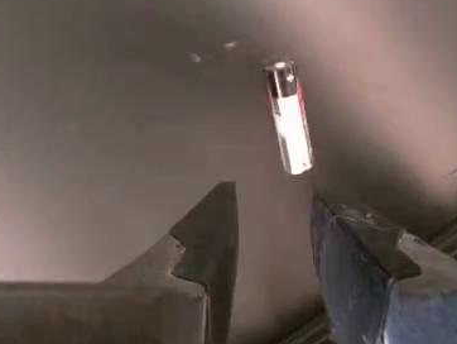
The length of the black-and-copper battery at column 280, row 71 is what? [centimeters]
Around 5.4 cm, longest side.
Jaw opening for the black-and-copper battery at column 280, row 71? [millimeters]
15 mm wide.
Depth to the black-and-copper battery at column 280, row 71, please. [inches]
The camera is 7.5 in from the black-and-copper battery at column 280, row 71.
